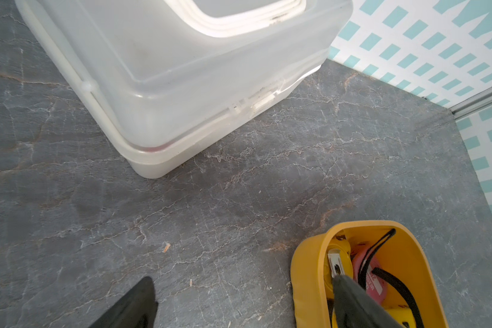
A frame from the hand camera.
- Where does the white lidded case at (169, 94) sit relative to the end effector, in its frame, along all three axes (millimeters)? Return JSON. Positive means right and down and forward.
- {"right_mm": -40, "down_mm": -75, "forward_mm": 53}
